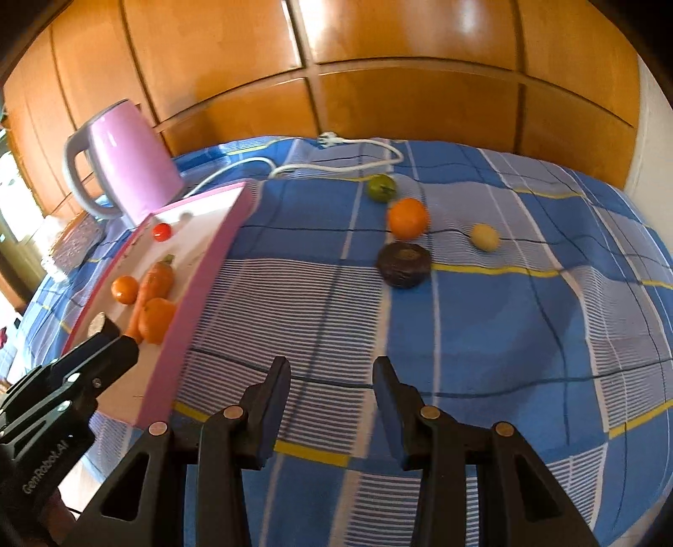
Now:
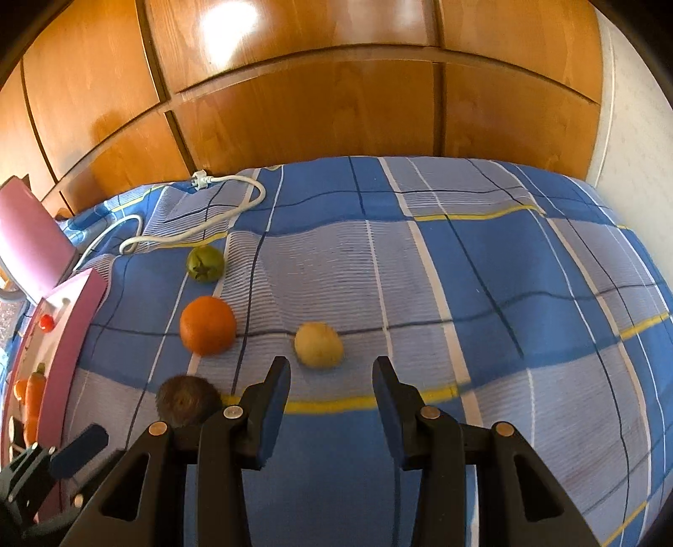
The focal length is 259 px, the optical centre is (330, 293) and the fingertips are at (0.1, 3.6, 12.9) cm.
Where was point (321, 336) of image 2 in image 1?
[488, 232]
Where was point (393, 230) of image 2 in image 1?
[503, 193]
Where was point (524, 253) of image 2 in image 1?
[580, 218]
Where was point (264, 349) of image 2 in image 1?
[447, 238]
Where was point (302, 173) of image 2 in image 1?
[426, 148]
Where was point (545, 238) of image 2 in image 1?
[592, 215]
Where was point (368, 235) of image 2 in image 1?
[489, 192]
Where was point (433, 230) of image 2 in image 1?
[525, 198]
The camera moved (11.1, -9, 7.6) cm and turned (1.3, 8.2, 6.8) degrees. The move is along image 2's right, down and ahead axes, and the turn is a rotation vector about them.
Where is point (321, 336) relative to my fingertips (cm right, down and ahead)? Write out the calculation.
In image 1: (488, 232)
Lens distortion: too large to triangulate
Depth ≈ 13.8 cm
Right of the camera = (x - centre x) × depth / focal length = (321 - 330) × 13.8 / 259 = -0.5 cm
Down from the camera = (y - centre y) × depth / focal length = (336 - 293) × 13.8 / 259 = 2.3 cm
From the fingertips = (right, down, depth) - fingertips = (-0.5, 2.3, 13.8) - (0.1, 3.6, 12.9) = (-0.6, -1.3, 0.9) cm
Between the fingers? maybe
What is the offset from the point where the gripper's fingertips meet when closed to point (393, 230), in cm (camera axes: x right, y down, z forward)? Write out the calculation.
In image 1: (503, 193)
Lens distortion: too large to triangulate
Depth ≈ 21.2 cm
Right of the camera ≈ 5.4 cm
Down from the camera ≈ -5.4 cm
From the fingertips = (right, down, depth) - fingertips = (5.4, -5.4, 21.2) - (0.1, 3.6, 12.9) = (5.3, -9.0, 8.3) cm
Between the fingers? no
